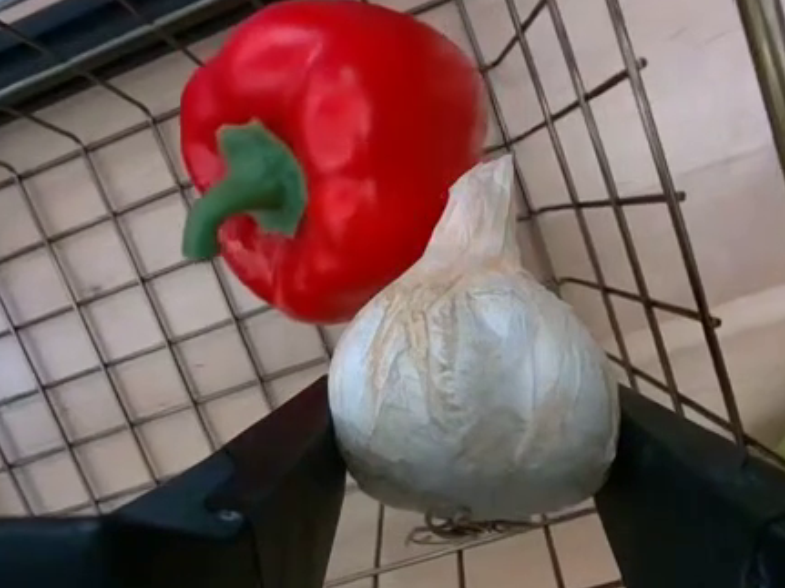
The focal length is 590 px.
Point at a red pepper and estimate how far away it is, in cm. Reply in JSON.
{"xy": [332, 148], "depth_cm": 14.6}
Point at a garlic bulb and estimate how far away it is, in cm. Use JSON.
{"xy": [472, 394], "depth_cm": 8.3}
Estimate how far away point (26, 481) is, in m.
0.241
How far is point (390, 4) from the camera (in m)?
0.198
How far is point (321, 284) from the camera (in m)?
0.159
